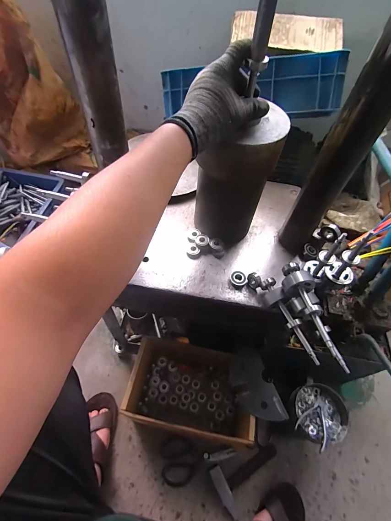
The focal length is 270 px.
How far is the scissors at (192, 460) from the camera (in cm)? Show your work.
Opposite edges: (160, 452), (236, 452)
Physical span parallel to the image plane: about 20.5 cm
Apparent span = 236 - 160 = 76 px
Distance from the camera = focal length * physical span / apparent span = 270 * 20.5 / 76 = 72.8 cm
